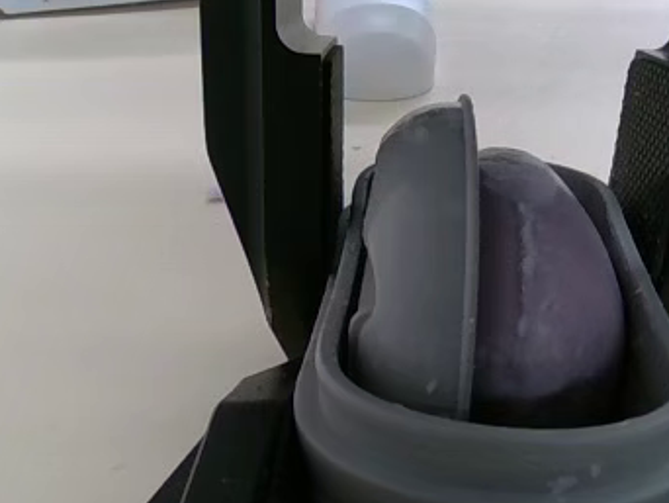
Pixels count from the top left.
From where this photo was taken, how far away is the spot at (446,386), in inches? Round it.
about 3 in

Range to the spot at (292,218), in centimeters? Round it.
about 10 cm

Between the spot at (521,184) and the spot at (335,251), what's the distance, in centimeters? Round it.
about 3 cm

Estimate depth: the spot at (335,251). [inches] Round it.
about 4 in

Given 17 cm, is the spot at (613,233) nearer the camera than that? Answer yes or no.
yes

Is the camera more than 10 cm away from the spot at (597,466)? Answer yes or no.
no

